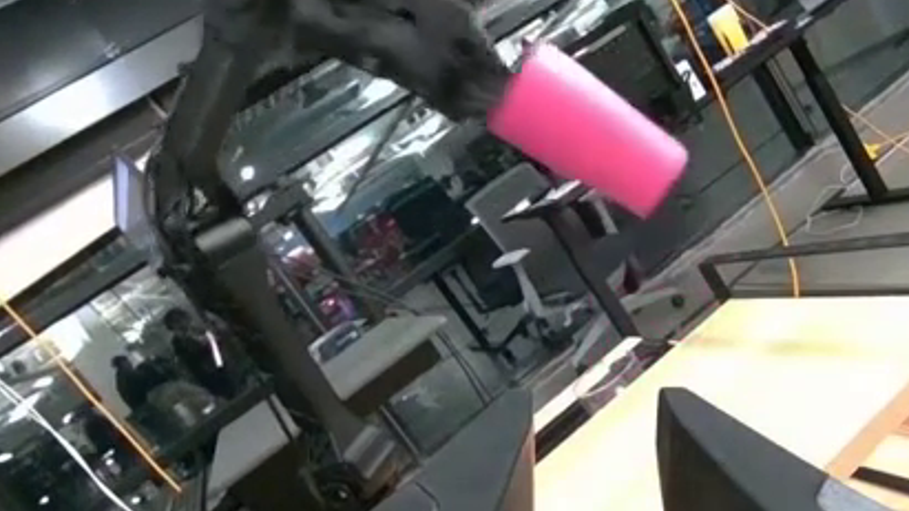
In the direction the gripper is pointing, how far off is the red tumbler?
43.2 centimeters
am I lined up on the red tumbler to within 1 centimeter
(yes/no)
no
